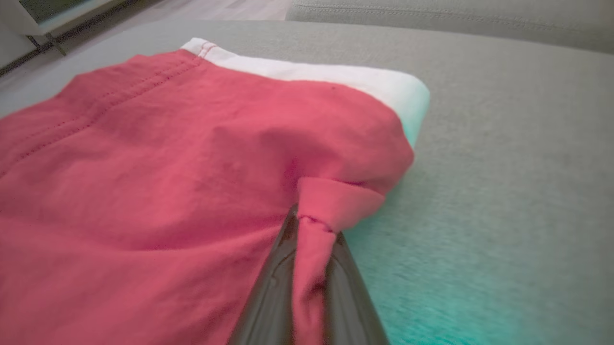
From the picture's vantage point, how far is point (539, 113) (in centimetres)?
13.4

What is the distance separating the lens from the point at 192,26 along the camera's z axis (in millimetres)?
319

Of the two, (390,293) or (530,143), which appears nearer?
(390,293)

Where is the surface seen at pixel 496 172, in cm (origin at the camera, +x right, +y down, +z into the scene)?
(9.3, -1.0, 11.4)

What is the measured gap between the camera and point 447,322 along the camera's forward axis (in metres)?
0.083

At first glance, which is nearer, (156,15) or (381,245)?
(381,245)

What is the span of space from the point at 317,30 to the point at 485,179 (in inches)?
9.24

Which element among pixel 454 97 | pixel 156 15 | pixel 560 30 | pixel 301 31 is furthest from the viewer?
pixel 156 15

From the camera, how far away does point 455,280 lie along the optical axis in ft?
0.296

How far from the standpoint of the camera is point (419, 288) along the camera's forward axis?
9.1 centimetres

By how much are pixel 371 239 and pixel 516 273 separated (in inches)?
2.20

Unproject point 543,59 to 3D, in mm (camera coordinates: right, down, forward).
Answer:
(184, -104, 174)

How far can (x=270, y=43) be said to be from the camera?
0.790ft

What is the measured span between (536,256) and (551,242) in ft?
0.033

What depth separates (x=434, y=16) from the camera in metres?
0.357

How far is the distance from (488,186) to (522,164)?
0.082ft

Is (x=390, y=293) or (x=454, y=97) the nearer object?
(x=390, y=293)

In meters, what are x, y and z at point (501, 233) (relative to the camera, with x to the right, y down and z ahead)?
(0.081, 0.017, 0.097)

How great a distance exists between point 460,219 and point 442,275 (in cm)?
2.7

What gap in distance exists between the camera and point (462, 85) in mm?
158

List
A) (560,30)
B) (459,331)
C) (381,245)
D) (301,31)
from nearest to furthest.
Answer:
(459,331) < (381,245) < (301,31) < (560,30)

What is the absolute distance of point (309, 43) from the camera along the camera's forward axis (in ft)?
0.759

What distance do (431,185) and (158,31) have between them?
410 millimetres
